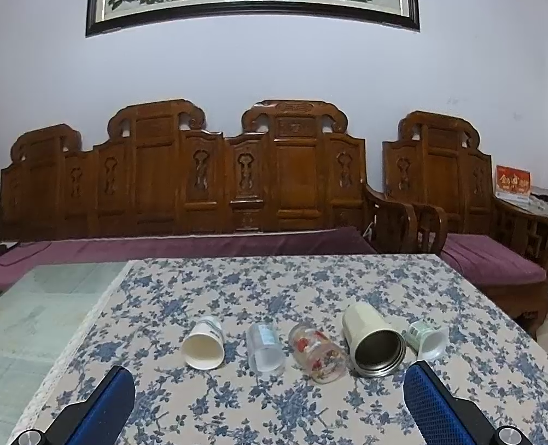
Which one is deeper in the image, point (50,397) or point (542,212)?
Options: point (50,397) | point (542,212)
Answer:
point (542,212)
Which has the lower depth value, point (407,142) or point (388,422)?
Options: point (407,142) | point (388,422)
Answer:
point (388,422)
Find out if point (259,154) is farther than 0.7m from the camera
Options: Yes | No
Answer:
Yes
